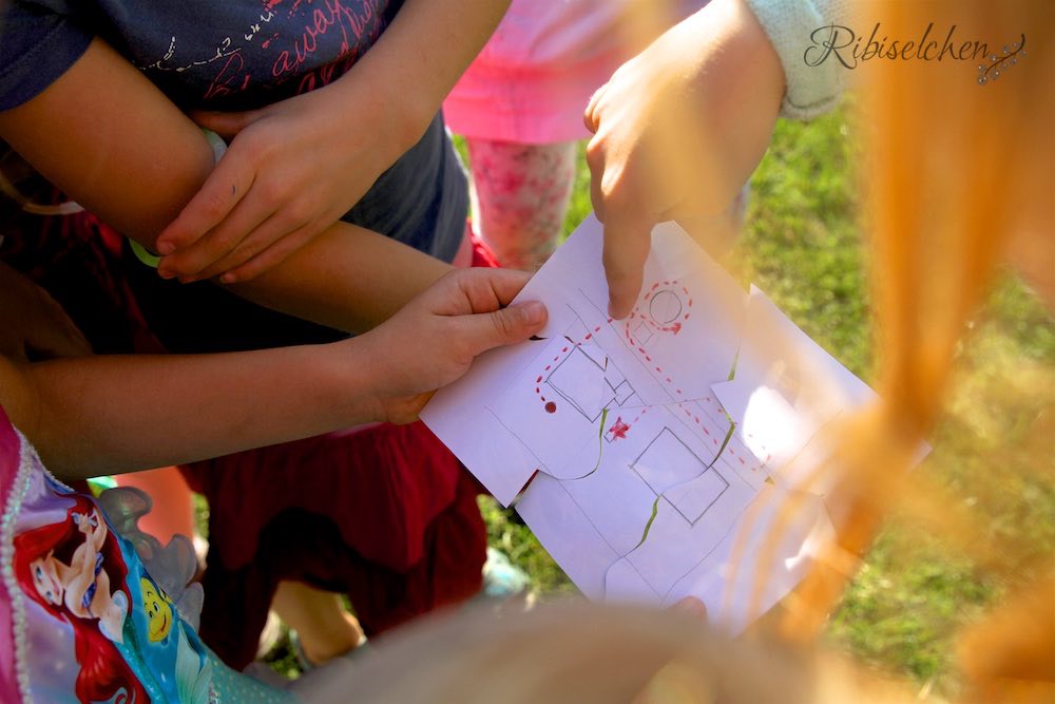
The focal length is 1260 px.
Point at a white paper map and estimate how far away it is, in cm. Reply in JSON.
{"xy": [652, 429], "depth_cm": 73.9}
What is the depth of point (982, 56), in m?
0.459
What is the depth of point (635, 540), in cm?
72.2
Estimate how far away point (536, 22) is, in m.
1.001
